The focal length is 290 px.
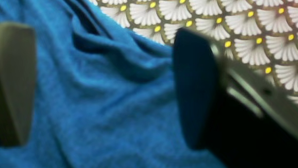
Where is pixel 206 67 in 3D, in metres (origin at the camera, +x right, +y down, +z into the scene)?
(0.016, -0.005, 0.086)

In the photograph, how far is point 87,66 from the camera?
232 mm

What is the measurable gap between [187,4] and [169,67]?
0.075 m

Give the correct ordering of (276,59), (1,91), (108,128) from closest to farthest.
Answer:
(1,91), (108,128), (276,59)

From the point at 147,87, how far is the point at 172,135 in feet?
0.133

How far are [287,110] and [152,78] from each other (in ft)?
0.535

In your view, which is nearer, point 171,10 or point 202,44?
point 202,44

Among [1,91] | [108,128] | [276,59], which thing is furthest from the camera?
[276,59]

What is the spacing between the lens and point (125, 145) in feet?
0.689

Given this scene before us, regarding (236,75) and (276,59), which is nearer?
(236,75)

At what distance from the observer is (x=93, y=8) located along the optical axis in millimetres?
254

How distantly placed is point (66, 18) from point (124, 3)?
5.6 cm

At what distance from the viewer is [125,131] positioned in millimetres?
215

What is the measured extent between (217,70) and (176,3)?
0.206m

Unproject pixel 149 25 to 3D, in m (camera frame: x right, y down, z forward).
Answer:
(0.000, -0.053, 0.262)

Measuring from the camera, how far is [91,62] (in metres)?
0.234

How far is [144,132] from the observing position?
0.215m

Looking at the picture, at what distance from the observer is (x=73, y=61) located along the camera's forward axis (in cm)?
23.2

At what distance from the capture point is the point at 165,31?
0.859 feet

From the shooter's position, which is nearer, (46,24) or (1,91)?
(1,91)

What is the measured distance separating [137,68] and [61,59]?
2.44 inches

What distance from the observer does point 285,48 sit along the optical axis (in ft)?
0.871

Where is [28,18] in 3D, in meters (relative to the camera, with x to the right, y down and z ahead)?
(-0.109, -0.059, 0.247)
